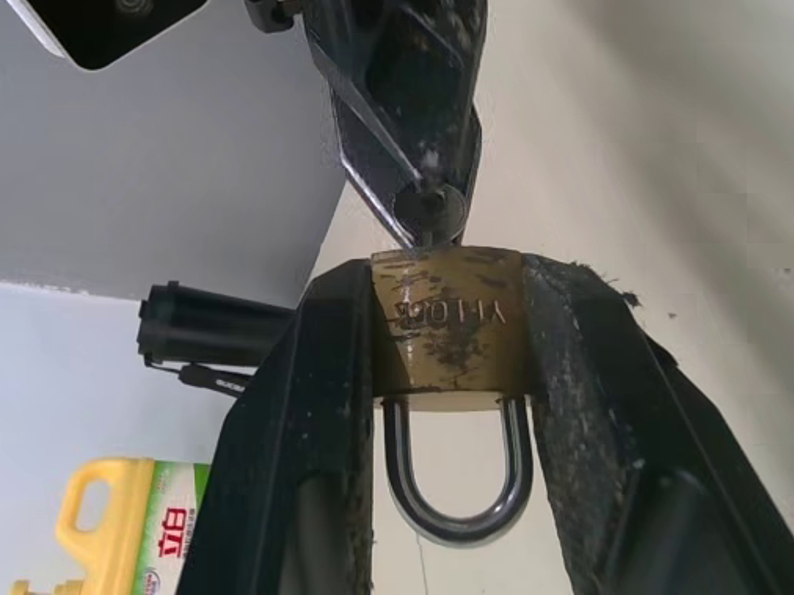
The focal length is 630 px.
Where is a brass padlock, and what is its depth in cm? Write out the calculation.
Pixel: (452, 319)
Opposite edges: (450, 247), (455, 543)
Size in pixels = sqrt((455 - 450)^2 + (543 - 247)^2) = 296 px
Real size ≈ 4.3 cm
Depth = focal length * real size / size in pixels = 630 * 4.3 / 296 = 9.2 cm
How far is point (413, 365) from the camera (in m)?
0.086
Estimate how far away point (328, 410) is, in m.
0.064
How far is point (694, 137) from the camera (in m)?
0.216
